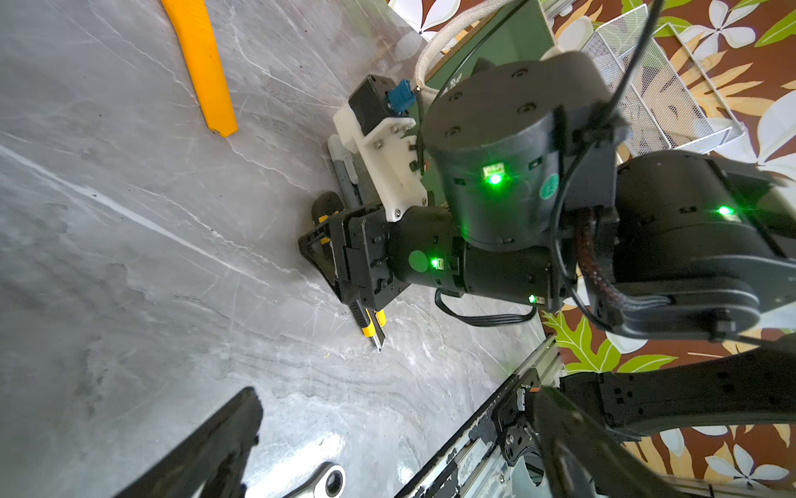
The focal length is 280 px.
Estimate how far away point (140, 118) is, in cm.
19.8
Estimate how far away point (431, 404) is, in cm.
32.8
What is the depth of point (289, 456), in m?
0.205
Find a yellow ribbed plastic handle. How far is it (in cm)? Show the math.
Position in the image: (202, 63)
Opposite edges: (188, 70), (219, 59)
Span in pixels = sqrt((219 - 188)^2 + (70 - 59)^2) = 33 px
Real span: about 2.7 cm
Distance from the camera = focal length * real span / span in pixels = 280 * 2.7 / 33 = 22.9 cm
